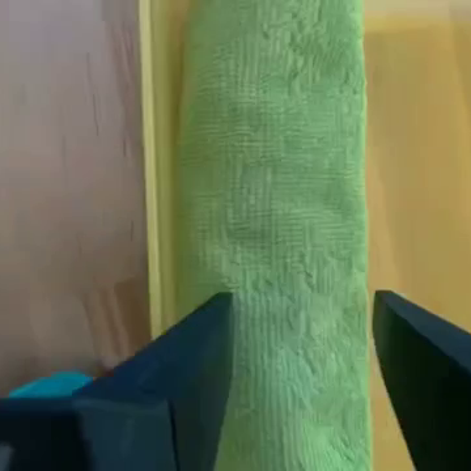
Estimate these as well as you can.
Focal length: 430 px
The approach-axis offset between the TCP and the yellow basket at pixel (470, 196) is 3.1 in.
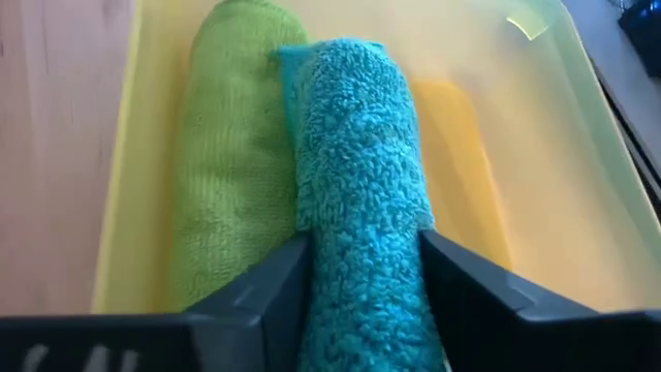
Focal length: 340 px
The approach-axis offset between the TCP and the shallow yellow plastic basket at pixel (558, 155) is 5.1 in.
